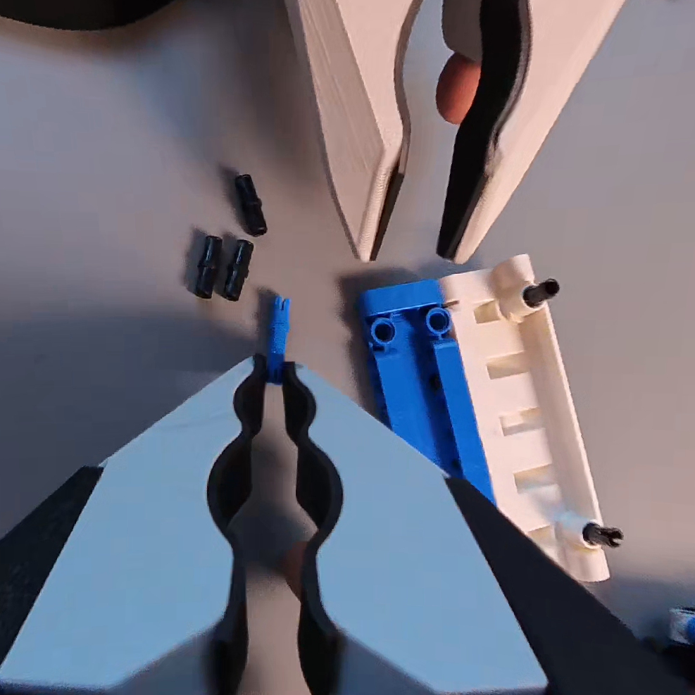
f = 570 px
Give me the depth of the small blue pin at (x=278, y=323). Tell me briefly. About 151 mm from the camera.
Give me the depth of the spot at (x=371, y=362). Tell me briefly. About 163 mm from the camera.
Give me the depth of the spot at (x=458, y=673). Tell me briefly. About 63 mm from the camera.
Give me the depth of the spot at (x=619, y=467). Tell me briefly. About 176 mm from the camera.
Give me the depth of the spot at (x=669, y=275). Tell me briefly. About 195 mm from the camera.
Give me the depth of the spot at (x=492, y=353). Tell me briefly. About 168 mm from the camera.
